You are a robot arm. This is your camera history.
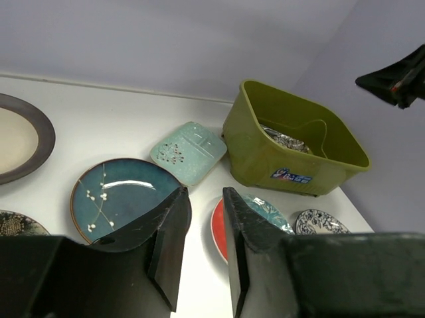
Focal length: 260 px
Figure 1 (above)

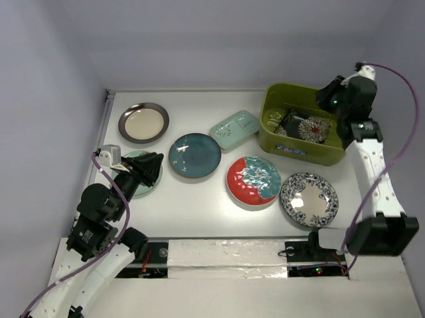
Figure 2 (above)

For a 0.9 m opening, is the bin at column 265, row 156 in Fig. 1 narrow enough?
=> yep
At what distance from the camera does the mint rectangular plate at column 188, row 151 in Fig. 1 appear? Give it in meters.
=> 0.64 m
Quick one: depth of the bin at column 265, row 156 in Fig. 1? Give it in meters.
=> 0.57 m
